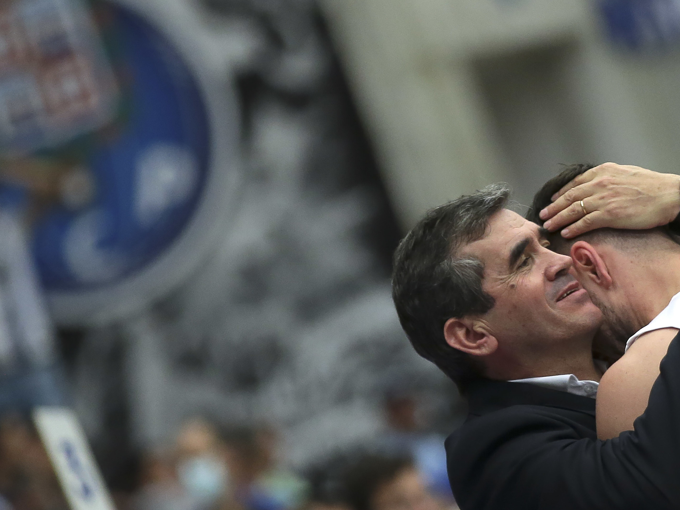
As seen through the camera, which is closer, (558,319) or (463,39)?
(558,319)

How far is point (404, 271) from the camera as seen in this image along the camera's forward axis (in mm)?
5297

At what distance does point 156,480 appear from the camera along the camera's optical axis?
680 inches

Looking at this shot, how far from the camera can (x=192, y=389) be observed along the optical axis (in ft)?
72.5

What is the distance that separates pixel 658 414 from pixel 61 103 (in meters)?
17.7

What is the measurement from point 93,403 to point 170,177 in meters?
2.01

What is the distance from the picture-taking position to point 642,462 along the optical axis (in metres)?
4.30

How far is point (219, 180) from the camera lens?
22341mm

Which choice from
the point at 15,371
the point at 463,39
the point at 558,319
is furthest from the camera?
the point at 463,39

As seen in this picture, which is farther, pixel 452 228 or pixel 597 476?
pixel 452 228

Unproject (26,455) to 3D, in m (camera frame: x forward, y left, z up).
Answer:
(17.24, 2.02, -1.29)

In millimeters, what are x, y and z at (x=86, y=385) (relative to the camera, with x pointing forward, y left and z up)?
(21687, 2060, -1061)

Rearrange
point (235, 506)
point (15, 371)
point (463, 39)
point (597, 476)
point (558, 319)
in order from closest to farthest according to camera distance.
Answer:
point (597, 476) < point (558, 319) < point (235, 506) < point (15, 371) < point (463, 39)

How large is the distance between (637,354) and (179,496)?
38.0 ft

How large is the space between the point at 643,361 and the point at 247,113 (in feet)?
58.1

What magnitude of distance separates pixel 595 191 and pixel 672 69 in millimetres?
24169

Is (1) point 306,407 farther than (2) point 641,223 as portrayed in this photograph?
Yes

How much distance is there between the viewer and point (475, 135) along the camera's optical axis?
77.7 feet

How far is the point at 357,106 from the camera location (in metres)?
22.9

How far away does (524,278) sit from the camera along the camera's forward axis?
5.16 meters

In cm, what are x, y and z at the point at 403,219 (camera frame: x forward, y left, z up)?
(2301, -55, 31)

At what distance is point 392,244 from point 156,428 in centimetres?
273

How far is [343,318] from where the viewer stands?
22562 millimetres
